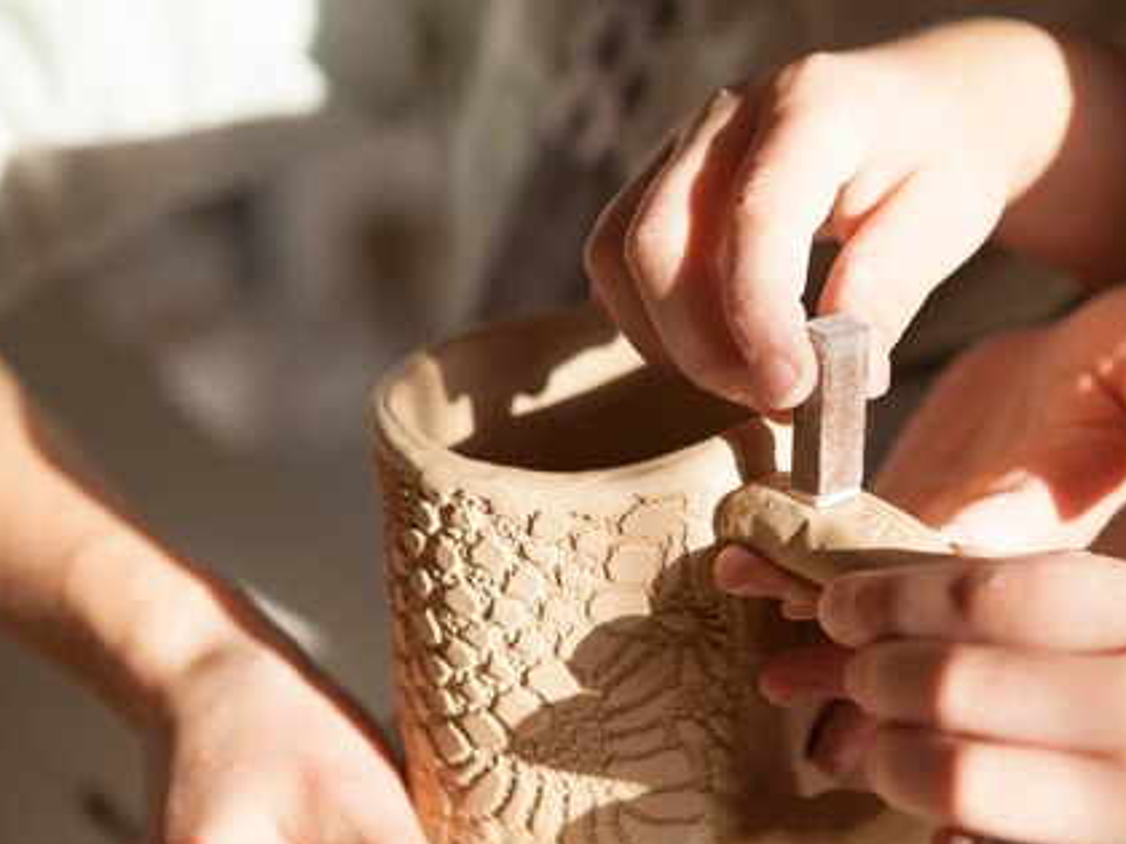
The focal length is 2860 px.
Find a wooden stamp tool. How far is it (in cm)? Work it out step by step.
Pixel: (835, 413)
Opposite edges: (824, 507), (845, 314)
Size in the image = √((845 − 824)² + (507 − 314)²) = 194 px
True size ≈ 4.0 cm
Depth = focal length × true size / size in the image = 2860 × 4.0 / 194 = 59.0 cm
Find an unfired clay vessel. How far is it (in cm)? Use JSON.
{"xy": [593, 633], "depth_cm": 61.7}
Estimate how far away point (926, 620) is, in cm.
55.8
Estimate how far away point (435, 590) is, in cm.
61.9
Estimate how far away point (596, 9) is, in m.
0.919
